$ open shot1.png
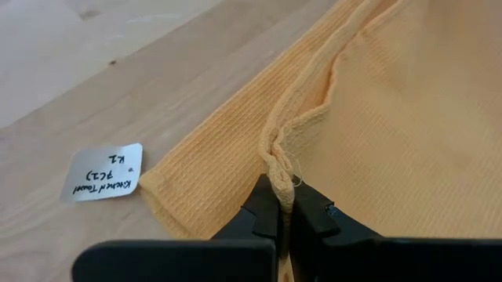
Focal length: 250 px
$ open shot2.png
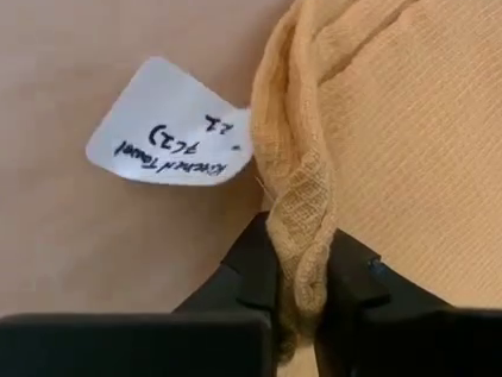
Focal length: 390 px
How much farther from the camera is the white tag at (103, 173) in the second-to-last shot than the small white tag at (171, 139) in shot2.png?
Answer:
1.9 inches
